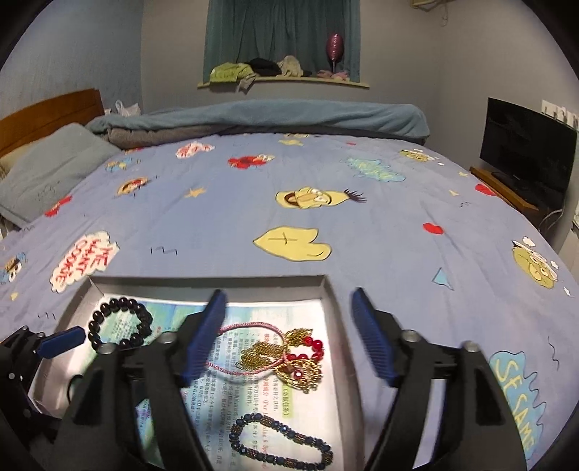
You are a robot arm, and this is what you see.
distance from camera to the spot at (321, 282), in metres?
0.201
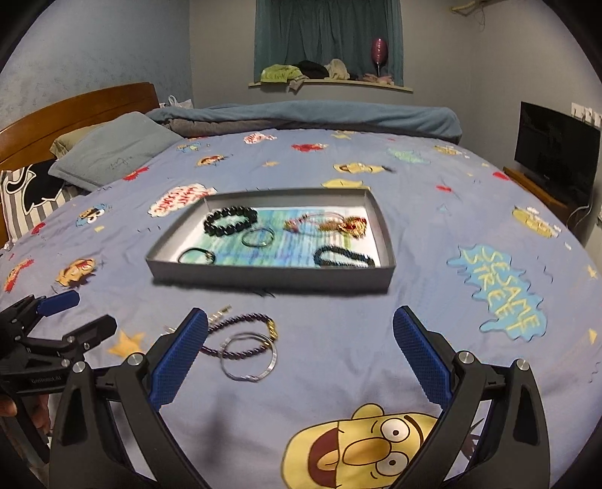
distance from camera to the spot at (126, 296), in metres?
0.239
